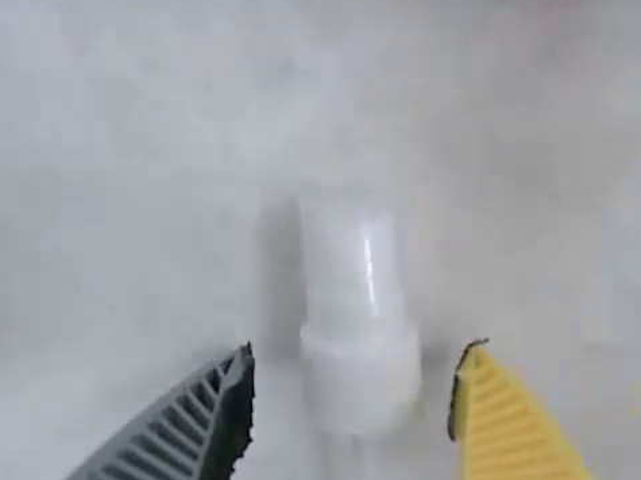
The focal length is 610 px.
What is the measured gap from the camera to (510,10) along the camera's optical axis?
115mm

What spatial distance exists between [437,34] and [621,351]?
0.258 feet

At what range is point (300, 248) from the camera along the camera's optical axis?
0.124 meters

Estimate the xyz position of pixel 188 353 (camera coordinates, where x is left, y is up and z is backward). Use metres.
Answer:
(0.028, -0.024, -0.128)

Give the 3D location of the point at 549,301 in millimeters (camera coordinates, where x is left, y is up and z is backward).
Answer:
(-49, -13, -130)

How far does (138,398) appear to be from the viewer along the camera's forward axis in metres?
0.130

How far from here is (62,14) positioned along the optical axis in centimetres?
11.1

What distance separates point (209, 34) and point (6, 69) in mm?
38

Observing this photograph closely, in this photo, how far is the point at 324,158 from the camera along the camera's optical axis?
120mm

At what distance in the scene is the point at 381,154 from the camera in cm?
12.0

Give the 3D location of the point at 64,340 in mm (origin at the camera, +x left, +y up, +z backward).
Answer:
(54, -21, -126)

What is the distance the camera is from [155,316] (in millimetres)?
126

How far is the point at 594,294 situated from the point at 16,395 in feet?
0.411

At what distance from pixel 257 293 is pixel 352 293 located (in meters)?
0.021

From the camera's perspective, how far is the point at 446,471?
0.459 ft

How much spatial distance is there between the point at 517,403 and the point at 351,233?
0.043 metres

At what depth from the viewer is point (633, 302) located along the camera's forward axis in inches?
5.18

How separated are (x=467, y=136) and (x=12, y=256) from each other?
0.093 metres
